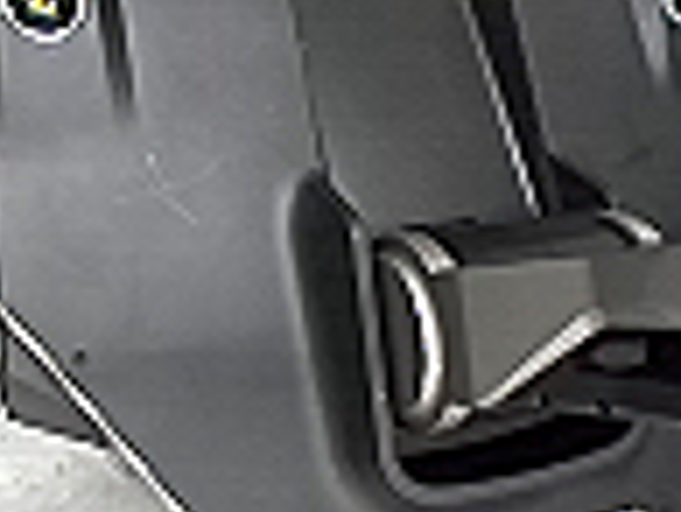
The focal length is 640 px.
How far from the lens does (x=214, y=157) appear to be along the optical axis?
425 millimetres

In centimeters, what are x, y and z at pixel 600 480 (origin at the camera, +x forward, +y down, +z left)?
(48.7, 16.7, -19.0)

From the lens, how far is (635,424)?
0.476 metres

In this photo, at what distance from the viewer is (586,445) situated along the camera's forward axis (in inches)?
18.18

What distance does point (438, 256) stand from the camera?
1.217 ft

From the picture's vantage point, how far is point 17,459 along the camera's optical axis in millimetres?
641

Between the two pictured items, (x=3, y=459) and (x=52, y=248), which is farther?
(x=3, y=459)

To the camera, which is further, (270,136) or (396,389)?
(270,136)

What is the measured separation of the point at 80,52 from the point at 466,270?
0.926 feet

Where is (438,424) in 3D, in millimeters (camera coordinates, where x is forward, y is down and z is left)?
(365, 96, -55)

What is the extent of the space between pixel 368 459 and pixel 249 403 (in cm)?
8.4

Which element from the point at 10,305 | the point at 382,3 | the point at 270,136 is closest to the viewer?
the point at 10,305

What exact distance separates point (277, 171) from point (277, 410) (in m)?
0.160

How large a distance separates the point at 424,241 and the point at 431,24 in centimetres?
26.9

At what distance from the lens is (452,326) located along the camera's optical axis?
0.346m

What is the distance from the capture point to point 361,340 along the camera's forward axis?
0.395 metres

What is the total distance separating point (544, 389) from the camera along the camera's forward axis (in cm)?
32.0

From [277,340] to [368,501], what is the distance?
118 mm

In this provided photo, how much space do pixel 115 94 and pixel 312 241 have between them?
6.40 inches

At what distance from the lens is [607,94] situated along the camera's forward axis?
560 mm

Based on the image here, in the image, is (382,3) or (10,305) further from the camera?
(382,3)

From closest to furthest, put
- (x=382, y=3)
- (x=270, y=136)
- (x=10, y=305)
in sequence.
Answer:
1. (x=10, y=305)
2. (x=270, y=136)
3. (x=382, y=3)

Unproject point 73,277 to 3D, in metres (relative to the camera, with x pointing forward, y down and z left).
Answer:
(0.381, 0.013, 0.166)
